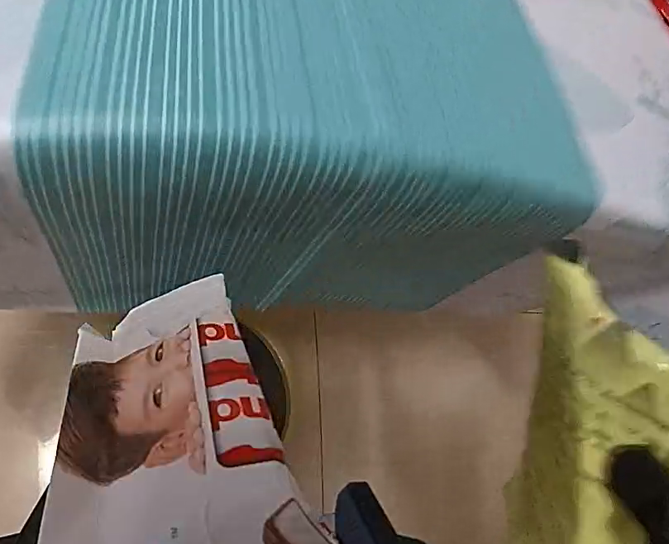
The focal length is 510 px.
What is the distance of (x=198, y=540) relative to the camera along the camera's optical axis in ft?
0.256

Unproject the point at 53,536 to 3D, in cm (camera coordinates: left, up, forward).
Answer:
(5.2, -5.0, 7.6)

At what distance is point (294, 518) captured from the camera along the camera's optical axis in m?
0.086

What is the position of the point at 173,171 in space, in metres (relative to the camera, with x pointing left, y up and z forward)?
(0.048, 0.032, 0.150)

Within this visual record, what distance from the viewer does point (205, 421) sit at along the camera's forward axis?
98 mm

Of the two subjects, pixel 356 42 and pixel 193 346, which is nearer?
pixel 193 346

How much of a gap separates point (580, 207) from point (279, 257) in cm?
13.7

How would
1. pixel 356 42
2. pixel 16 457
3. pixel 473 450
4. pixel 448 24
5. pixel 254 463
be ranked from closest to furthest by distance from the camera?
pixel 254 463
pixel 356 42
pixel 448 24
pixel 16 457
pixel 473 450

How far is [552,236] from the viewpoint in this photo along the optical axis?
21.1cm

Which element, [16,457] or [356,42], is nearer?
[356,42]

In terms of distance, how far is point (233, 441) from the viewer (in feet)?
0.313

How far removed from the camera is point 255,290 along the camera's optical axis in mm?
238

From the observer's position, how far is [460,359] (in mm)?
956

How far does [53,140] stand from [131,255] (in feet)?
0.214

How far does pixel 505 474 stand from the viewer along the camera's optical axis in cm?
91.8

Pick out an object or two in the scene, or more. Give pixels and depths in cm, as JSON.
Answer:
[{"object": "white chocolate wrapper", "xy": [168, 470], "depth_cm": 8.9}]

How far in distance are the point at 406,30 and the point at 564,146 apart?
88 mm

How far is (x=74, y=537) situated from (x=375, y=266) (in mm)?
171
